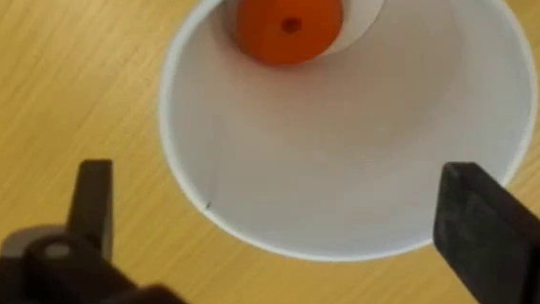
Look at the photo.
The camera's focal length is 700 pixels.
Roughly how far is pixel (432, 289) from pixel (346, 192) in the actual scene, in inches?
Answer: Looks like 6 in.
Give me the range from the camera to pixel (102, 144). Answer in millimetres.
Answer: I'd estimate 304 mm.
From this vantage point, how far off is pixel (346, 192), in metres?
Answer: Somewhere near 0.21 m.
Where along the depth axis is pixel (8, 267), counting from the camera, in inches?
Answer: Pixel (8, 267) sits about 5 in away.
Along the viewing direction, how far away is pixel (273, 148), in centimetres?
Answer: 22 cm from the camera.
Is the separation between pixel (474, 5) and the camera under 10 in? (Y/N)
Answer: Y
